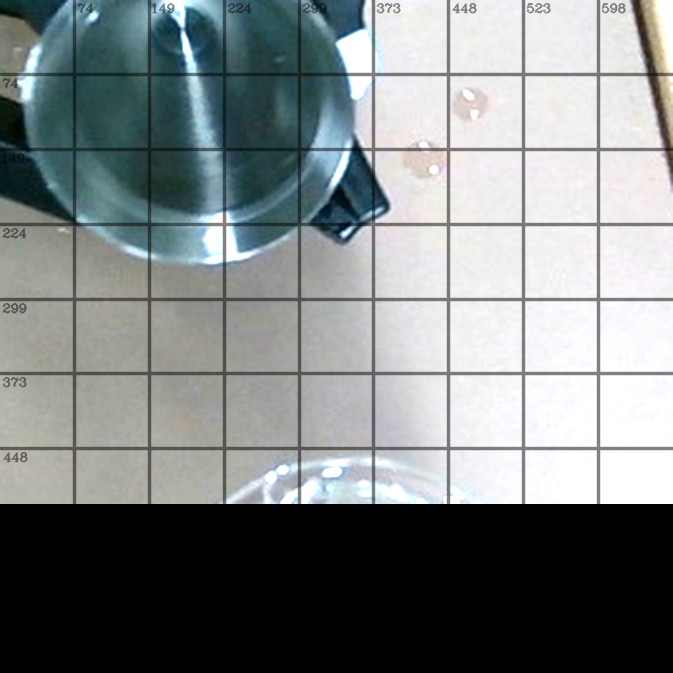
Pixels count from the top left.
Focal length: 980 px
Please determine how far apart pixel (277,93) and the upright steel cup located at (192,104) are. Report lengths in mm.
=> 13
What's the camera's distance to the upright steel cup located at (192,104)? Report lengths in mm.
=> 149
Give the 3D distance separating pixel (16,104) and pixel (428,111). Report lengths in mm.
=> 146
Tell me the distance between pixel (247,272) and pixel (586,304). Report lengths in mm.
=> 114
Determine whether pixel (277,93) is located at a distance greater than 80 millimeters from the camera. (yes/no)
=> yes
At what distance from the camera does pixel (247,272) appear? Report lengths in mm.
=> 318
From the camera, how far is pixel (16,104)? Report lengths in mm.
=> 184
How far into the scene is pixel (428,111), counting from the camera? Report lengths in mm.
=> 301
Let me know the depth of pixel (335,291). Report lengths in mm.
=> 321
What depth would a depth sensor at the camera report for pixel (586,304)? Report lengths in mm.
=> 325
